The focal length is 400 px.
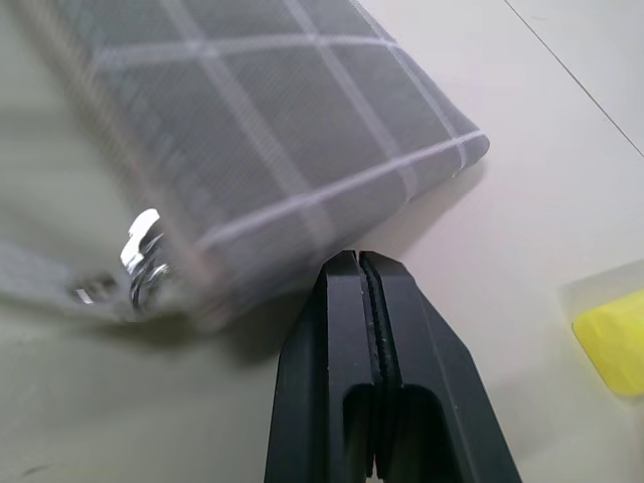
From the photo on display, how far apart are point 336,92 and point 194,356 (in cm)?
6.7

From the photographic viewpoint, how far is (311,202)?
75 mm

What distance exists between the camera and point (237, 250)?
6.5 cm

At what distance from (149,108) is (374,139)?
0.05 meters

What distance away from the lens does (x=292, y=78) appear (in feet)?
0.29

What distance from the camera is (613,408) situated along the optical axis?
120 mm

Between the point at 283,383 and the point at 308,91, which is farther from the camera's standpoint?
the point at 308,91

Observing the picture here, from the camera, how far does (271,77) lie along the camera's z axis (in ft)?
0.28

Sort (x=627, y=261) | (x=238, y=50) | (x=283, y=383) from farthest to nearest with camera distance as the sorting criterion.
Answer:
1. (x=627, y=261)
2. (x=238, y=50)
3. (x=283, y=383)

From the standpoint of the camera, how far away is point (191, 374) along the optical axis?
3.05 inches

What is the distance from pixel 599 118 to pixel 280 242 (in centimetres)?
23.8

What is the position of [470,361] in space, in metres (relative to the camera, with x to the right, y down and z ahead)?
(0.025, 0.019, 0.064)

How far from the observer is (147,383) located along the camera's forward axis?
2.95 inches

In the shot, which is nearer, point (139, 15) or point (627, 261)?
point (139, 15)

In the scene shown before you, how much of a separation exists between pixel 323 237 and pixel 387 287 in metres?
0.01

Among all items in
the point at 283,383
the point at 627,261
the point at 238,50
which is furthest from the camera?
the point at 627,261

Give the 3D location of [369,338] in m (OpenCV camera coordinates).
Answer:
(0.009, 0.016, 0.066)

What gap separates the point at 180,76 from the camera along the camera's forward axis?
0.242 feet

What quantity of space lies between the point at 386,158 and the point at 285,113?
2.6 centimetres

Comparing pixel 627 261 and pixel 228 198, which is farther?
pixel 627 261

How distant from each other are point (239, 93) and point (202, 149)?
1.7 centimetres

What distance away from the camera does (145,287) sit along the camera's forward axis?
0.07 m

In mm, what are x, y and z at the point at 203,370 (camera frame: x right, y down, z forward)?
(-23, 26, 79)
